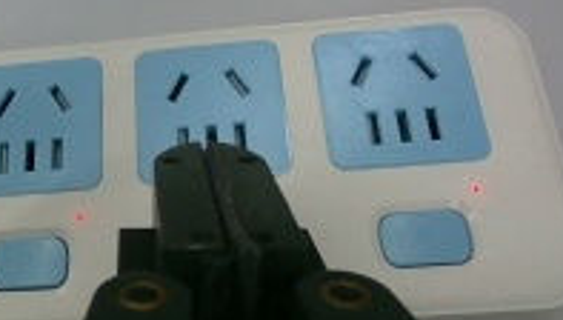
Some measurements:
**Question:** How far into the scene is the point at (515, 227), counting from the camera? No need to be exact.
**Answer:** Somewhere near 14 cm.

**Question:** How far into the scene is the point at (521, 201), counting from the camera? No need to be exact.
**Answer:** Somewhere near 14 cm.

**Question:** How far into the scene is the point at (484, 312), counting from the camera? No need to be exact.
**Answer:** Somewhere near 13 cm.

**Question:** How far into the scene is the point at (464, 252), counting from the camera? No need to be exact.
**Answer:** Somewhere near 14 cm.

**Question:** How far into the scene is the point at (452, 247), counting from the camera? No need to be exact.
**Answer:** Somewhere near 14 cm.

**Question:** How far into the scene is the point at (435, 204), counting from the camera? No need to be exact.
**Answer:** Somewhere near 14 cm.

